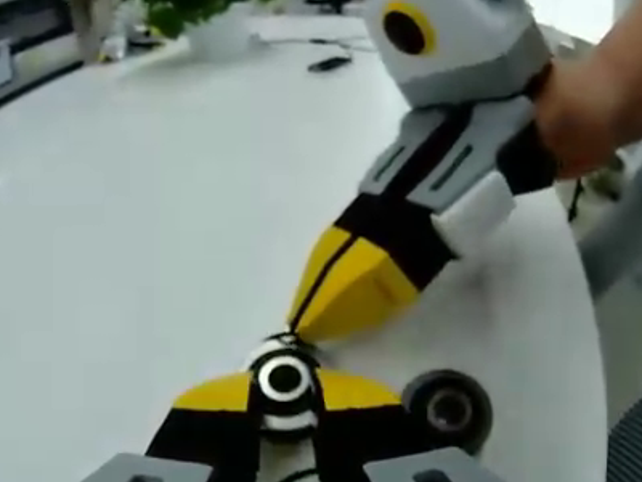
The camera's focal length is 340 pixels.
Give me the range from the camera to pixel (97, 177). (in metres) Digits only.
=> 0.272
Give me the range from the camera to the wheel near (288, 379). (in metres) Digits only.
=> 0.129
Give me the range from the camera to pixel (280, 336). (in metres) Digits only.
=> 0.154
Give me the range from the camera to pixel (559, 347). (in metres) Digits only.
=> 0.153
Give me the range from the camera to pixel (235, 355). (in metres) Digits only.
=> 0.152
